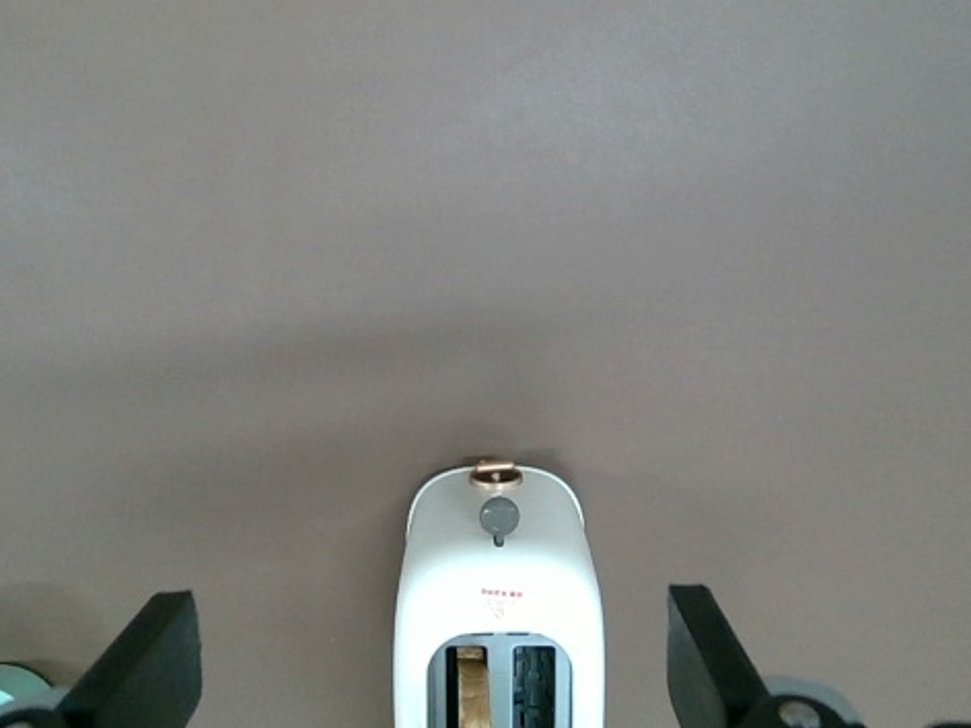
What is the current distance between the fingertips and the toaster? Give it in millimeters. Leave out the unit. 354
